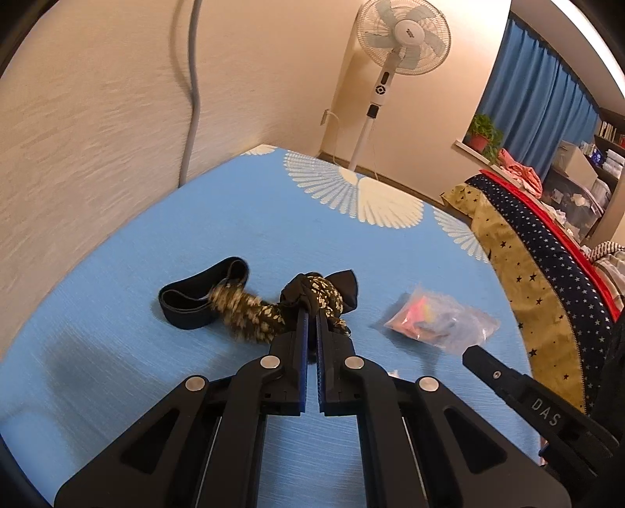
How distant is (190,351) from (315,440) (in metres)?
0.092

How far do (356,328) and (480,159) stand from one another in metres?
1.543

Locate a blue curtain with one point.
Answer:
[539, 90]

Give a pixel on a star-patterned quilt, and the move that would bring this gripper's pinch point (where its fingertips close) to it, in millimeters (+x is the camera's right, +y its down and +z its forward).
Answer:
(520, 250), offset (571, -47, 350)

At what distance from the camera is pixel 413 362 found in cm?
16.7

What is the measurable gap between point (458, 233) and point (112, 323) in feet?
1.612

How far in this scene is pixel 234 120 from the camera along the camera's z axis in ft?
0.967

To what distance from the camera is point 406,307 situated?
0.642ft

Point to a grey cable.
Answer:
[193, 90]

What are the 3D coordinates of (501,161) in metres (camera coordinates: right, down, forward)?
(1.406, -0.697, 1.287)

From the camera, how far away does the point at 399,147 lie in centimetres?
124.6

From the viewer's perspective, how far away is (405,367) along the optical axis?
162mm

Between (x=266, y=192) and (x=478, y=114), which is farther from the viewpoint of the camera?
(x=478, y=114)

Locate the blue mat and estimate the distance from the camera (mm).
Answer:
(234,219), 231 mm

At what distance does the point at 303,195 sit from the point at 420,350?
0.236 metres

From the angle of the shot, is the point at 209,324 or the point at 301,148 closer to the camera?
the point at 209,324

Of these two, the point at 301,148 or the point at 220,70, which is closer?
the point at 220,70

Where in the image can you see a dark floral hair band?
(250, 313)

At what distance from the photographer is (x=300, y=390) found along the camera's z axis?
0.218ft

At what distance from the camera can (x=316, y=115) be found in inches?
32.76

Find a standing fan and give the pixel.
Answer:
(395, 43)

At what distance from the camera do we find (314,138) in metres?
1.016

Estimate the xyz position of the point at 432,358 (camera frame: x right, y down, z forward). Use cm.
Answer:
(10.2, 8.8, 17.5)
